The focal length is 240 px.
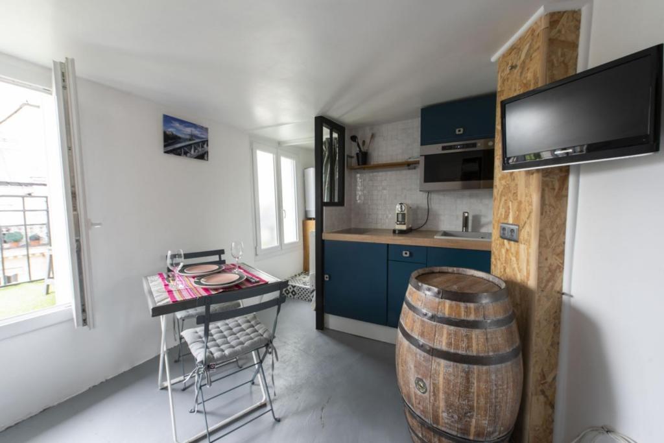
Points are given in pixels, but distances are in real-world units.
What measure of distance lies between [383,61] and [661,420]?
78.2 inches

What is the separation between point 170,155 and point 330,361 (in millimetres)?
2326

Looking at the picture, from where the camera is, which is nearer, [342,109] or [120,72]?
[120,72]

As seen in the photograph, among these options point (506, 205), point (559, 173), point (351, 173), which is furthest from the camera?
point (351, 173)

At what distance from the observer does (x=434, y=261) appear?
2.02m

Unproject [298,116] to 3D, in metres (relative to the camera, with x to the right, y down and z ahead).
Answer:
(-0.35, -1.09, 2.50)

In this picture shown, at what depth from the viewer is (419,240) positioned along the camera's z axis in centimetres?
207

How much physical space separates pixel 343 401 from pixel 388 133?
256cm

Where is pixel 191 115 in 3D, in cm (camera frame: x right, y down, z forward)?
(-138, -104, 237)

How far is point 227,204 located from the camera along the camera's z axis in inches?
108

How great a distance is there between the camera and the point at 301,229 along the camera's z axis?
406 centimetres

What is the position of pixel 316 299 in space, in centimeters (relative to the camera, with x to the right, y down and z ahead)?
(-16, 84, 259)

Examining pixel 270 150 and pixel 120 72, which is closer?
pixel 120 72

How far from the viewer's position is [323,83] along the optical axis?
1.81m

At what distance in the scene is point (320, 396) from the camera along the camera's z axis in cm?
167

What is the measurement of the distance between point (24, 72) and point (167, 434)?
2.35 meters

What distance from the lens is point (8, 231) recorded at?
1.55m

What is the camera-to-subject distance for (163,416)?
1.50 metres

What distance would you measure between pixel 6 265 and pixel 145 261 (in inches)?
28.1

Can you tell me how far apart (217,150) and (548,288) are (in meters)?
2.92

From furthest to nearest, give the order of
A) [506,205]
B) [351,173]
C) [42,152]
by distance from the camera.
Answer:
[351,173]
[42,152]
[506,205]

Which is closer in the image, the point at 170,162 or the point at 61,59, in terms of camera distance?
the point at 61,59

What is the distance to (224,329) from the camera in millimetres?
1632
